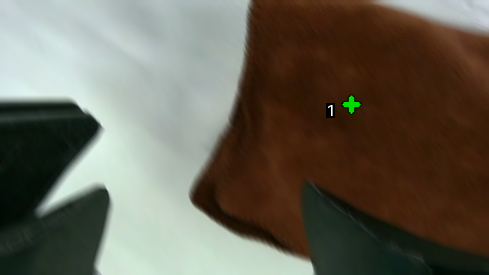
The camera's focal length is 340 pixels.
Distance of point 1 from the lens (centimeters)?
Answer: 16.4
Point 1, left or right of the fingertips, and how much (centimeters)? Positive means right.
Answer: +7.1
